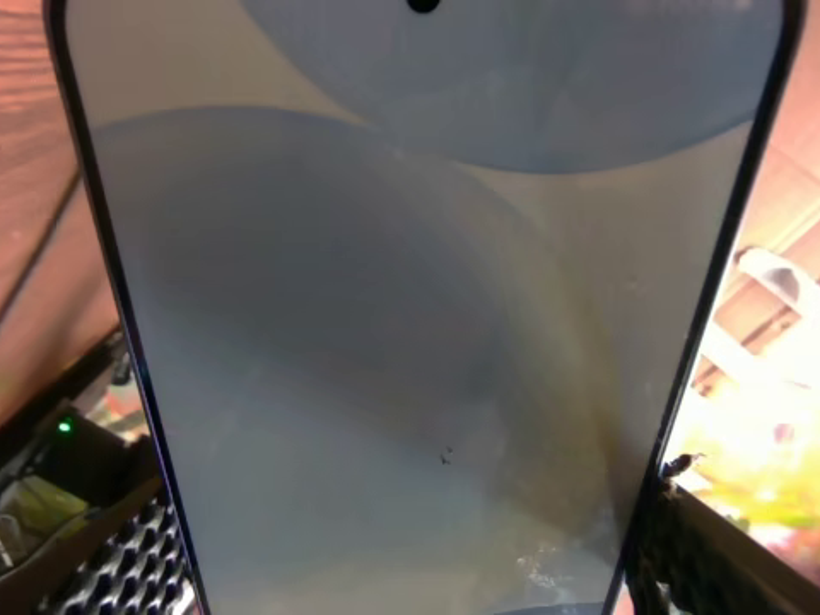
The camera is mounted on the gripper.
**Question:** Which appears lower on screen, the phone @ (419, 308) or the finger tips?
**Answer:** the finger tips

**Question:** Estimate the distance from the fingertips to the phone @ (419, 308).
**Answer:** 4.2 centimetres

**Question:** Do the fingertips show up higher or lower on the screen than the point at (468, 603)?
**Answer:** higher

